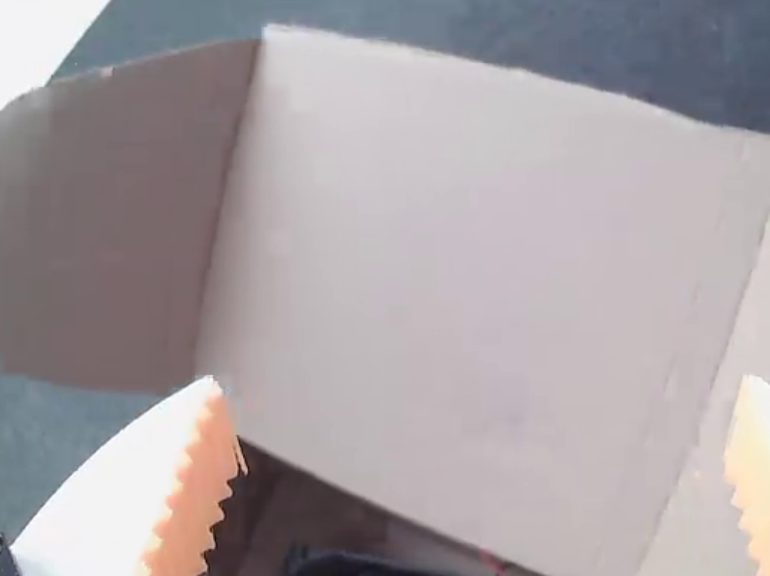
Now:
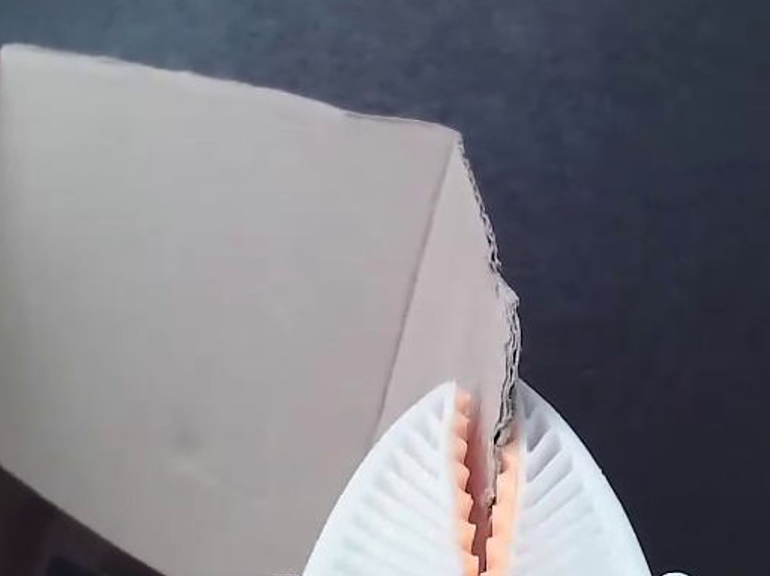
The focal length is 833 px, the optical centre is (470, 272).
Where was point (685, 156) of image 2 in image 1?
out of view
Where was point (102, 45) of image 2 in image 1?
[292, 22]
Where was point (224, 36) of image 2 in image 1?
[431, 20]
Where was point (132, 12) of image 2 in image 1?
out of view
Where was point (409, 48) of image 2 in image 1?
[623, 44]
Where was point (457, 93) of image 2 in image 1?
[674, 91]
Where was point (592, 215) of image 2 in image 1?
out of view
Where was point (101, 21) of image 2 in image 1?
out of view
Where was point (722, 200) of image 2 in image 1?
out of view
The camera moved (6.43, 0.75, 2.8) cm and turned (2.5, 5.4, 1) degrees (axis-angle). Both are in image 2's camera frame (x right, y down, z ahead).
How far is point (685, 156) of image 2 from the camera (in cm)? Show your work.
Match in image 1: out of view, so can't triangulate
Estimated depth ≈ 32.1 cm
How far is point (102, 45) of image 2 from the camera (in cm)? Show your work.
Match in image 1: (292, 22)
Lens distortion: too large to triangulate
Estimated depth ≈ 41.7 cm
